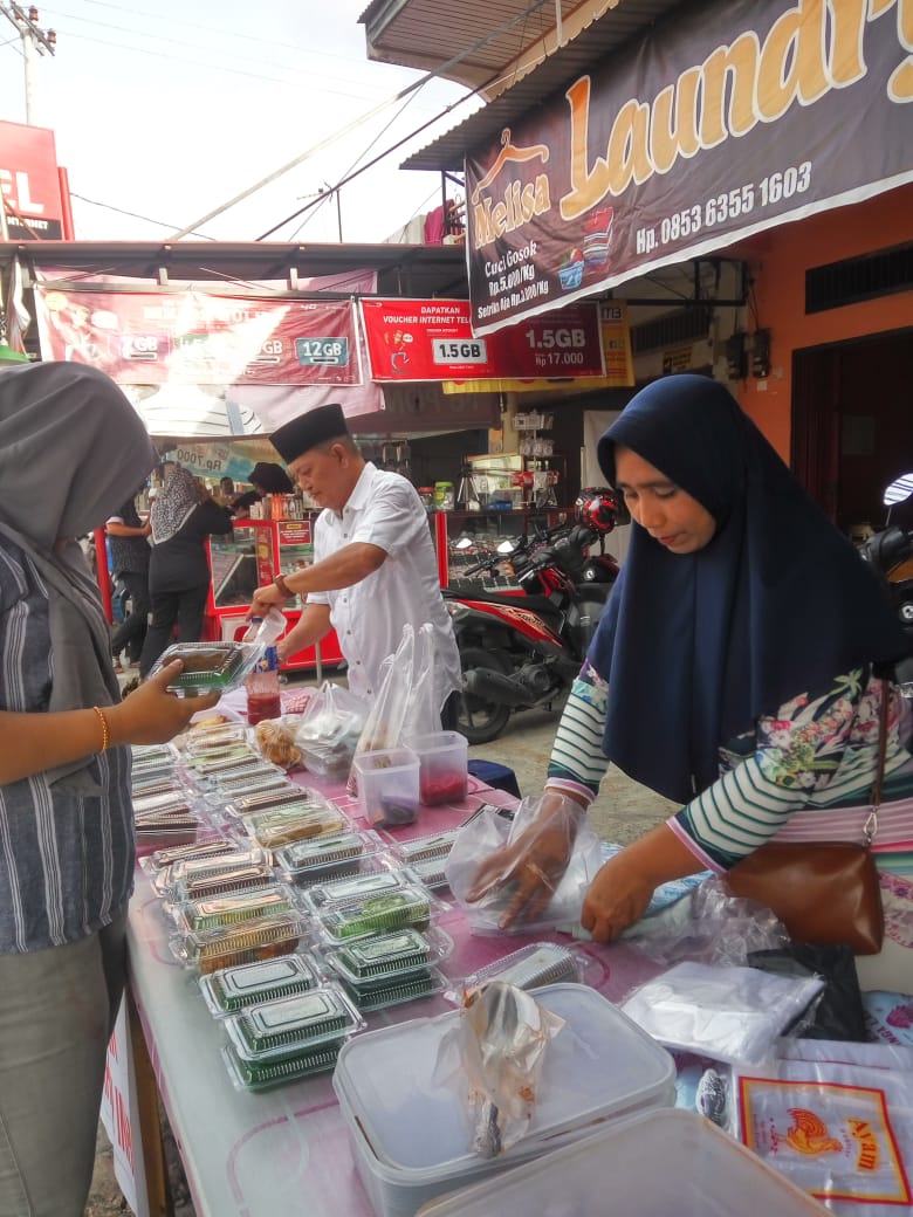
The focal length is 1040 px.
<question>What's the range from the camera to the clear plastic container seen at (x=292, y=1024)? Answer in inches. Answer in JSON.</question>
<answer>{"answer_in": 44.4}</answer>
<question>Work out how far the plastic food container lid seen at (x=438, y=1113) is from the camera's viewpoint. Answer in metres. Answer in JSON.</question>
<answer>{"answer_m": 0.925}</answer>
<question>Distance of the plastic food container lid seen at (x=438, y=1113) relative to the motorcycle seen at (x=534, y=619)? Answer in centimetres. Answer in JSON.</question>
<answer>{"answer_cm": 381.1}</answer>
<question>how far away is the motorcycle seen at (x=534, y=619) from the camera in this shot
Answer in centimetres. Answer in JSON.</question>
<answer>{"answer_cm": 469.7}</answer>
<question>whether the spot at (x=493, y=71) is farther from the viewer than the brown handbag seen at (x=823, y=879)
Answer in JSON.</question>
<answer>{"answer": true}</answer>
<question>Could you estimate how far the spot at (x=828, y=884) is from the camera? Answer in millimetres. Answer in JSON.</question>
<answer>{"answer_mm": 1251}</answer>
